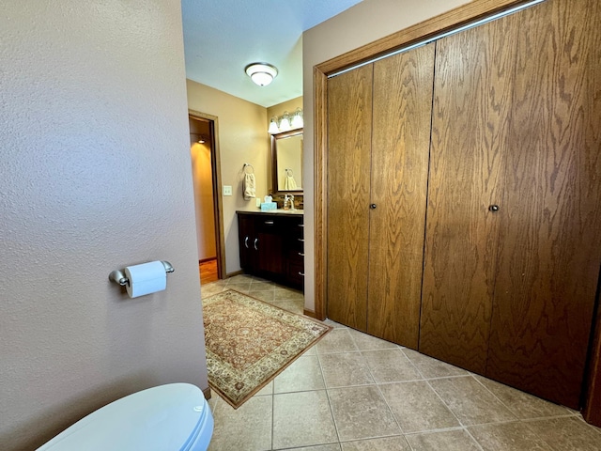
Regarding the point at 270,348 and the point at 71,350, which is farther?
the point at 270,348

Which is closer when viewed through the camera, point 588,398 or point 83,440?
point 83,440

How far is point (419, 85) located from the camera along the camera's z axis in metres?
1.43

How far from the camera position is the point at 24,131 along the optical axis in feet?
2.32

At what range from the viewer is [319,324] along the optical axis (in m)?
1.98

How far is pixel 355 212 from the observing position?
1774 millimetres

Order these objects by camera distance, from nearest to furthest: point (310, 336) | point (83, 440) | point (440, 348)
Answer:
point (83, 440) → point (440, 348) → point (310, 336)

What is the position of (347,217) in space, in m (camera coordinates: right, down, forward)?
(0.37, -0.06, 1.82)

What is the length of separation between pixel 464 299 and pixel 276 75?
2612 millimetres

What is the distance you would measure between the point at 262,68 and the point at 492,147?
2.08 meters

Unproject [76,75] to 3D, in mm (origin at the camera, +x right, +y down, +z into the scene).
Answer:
(-755, -505, 790)

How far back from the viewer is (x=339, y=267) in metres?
1.92

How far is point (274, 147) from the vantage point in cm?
338

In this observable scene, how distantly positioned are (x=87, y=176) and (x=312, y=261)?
153cm

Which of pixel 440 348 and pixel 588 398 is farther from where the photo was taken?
pixel 440 348

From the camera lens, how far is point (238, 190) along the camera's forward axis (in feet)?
10.4

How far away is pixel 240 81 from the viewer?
263 cm

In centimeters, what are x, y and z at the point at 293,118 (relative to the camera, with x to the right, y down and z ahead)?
(-9, -135, 298)

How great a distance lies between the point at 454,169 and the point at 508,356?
1.08m

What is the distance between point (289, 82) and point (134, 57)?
2.05m

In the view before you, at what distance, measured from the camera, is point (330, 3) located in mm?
1564

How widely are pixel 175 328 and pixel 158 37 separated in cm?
128

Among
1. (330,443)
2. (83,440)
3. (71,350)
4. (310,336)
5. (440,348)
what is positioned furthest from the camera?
(310,336)
